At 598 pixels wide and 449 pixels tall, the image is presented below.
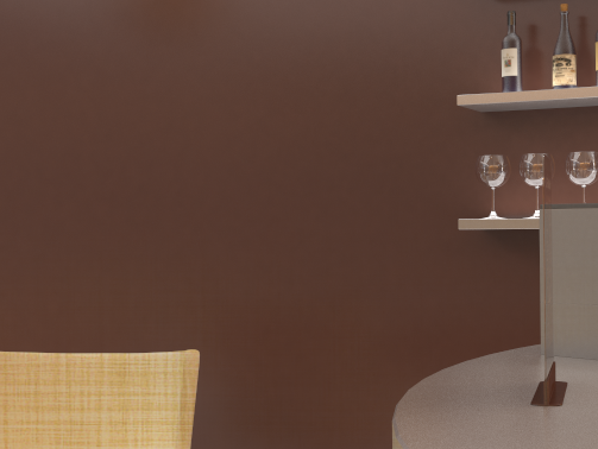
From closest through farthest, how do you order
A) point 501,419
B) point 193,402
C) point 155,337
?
point 501,419, point 193,402, point 155,337

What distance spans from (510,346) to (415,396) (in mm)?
1966

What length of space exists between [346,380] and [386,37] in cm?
130

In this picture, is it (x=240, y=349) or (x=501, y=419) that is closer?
(x=501, y=419)

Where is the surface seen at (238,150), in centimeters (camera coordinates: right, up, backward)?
(-23, 29, -413)

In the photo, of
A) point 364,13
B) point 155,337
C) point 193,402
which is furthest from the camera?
point 155,337

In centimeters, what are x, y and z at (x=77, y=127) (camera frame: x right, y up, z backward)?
(-88, 39, -431)

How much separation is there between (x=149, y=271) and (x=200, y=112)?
2.17 ft

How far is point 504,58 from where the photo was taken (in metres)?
3.55

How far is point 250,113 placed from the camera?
4.11 meters

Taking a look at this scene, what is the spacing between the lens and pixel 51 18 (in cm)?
434

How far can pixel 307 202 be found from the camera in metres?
4.04

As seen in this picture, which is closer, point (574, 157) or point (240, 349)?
point (574, 157)

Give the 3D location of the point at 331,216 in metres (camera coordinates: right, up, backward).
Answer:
(0.12, 0.03, -4.00)

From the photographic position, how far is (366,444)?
156 inches

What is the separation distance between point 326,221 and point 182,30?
37.8 inches

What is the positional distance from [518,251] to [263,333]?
1.05 m

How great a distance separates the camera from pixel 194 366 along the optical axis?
3263 millimetres

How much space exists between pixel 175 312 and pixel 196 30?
1.12m

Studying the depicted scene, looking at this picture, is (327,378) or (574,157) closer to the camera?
(574,157)

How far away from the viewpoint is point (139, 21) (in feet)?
13.9

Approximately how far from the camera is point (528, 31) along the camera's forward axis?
367 centimetres

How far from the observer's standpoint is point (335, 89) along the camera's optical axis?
3.99 metres
